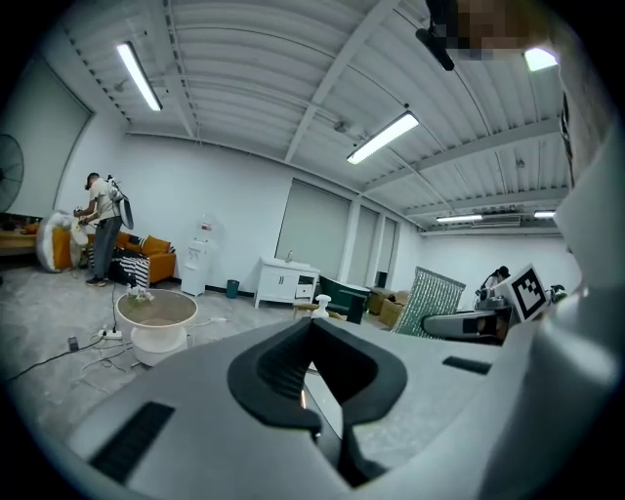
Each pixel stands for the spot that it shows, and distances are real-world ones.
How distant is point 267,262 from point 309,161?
2.192 metres

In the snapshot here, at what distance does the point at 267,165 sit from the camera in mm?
2736

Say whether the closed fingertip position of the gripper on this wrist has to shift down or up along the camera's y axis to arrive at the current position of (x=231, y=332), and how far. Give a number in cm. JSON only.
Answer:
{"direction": "down", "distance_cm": 92.4}

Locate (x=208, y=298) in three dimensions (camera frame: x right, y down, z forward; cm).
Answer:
(-167.1, 84.4, 206.3)

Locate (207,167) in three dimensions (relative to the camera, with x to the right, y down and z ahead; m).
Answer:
(-1.990, -1.547, 2.301)

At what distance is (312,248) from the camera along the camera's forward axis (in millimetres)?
3210

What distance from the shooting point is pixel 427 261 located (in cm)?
436.1

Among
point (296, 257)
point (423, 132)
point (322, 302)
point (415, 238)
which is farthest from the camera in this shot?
point (415, 238)

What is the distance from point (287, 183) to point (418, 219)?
13.849 ft

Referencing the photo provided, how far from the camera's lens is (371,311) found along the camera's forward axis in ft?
9.760

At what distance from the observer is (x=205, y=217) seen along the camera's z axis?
2.100 metres

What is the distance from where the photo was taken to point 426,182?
2.114 metres

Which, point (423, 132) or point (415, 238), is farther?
point (415, 238)

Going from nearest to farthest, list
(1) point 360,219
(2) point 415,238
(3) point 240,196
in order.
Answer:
(3) point 240,196
(1) point 360,219
(2) point 415,238

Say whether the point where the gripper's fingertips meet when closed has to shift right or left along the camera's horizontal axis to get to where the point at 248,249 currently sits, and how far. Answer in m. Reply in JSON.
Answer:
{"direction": "left", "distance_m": 1.169}

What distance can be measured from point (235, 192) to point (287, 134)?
4.665ft

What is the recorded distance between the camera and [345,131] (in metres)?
1.475

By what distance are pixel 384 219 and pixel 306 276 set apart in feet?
9.441

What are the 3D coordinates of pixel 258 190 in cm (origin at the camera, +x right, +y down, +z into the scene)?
(-102.1, -110.7, 269.7)

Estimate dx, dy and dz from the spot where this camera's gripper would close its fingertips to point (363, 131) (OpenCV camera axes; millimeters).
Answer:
(655, -1492, 1375)

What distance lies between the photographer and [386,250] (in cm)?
407.9

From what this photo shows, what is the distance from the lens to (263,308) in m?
2.325

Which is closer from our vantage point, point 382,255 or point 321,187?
point 321,187

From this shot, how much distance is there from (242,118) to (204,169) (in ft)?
3.978

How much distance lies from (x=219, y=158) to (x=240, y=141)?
0.551m

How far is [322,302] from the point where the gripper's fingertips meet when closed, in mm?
309

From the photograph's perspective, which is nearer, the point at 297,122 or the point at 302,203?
the point at 297,122
